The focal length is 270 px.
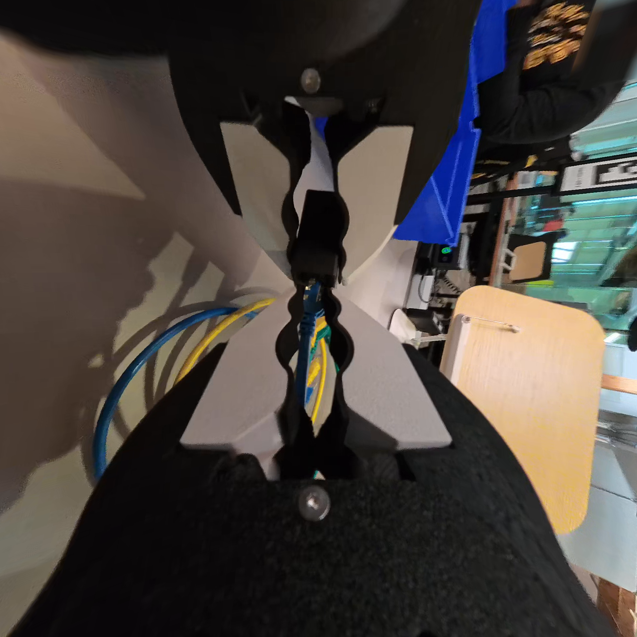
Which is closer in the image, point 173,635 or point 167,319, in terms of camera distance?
point 173,635

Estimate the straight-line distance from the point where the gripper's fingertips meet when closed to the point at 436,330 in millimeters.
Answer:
549

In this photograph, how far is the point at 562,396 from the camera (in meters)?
0.419

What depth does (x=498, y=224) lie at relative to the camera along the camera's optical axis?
7.724 feet

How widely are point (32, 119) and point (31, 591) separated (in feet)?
0.828

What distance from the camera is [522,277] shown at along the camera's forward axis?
2.379 metres

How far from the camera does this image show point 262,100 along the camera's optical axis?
9.2cm

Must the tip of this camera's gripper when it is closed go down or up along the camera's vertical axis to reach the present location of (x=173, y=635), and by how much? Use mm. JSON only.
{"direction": "down", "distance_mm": 58}

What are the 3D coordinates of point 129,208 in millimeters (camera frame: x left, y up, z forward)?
(117, 68, 166)

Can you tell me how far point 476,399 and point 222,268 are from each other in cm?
42.6

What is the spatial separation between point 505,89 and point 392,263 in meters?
0.841

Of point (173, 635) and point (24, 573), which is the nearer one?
point (173, 635)

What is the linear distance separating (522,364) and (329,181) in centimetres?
41.3

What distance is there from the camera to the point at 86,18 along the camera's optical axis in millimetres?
33

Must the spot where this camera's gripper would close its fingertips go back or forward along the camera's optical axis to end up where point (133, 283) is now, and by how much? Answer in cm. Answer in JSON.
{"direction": "forward", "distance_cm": 2.0}

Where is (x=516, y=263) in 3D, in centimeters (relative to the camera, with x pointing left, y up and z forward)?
(-181.6, 50.2, 245.6)

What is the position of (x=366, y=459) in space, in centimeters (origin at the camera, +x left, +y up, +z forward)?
(-1.3, -3.9, 7.5)

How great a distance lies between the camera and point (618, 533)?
167.08 inches

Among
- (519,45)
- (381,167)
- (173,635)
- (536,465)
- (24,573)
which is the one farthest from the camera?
(519,45)

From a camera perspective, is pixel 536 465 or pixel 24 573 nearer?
pixel 24 573

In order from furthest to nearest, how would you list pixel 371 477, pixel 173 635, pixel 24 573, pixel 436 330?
pixel 436 330
pixel 24 573
pixel 371 477
pixel 173 635

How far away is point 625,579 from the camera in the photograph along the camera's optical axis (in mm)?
4084

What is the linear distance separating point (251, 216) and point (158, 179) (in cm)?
9.6

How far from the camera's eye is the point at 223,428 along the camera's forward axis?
0.067 metres

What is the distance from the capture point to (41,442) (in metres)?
0.147

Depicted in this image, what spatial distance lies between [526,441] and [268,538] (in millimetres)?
512

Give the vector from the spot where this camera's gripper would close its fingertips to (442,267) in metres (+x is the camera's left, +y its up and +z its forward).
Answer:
(-0.280, 0.099, 0.448)
